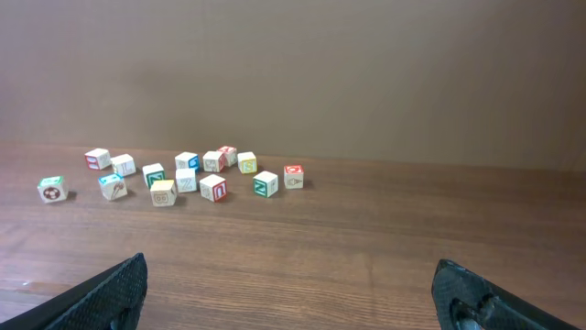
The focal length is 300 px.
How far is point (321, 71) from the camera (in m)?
0.560
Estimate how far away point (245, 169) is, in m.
0.561
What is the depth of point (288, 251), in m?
0.373
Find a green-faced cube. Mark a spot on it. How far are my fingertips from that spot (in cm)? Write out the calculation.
Where the fingertips would meet: pixel (289, 273), depth ≈ 9.5 cm
Green-faced cube: pixel (51, 187), depth ≈ 45.5 cm
Forward = object depth − fingertip depth = 45.5 − 9.5 = 36.0 cm
Right of the fingertips ≈ -36.8 cm
Down from the fingertips ≈ 0.1 cm
Straight-line distance = √(forward² + right² + down²) = √(36.0² + (-36.8)² + 0.1²) = 51.5 cm
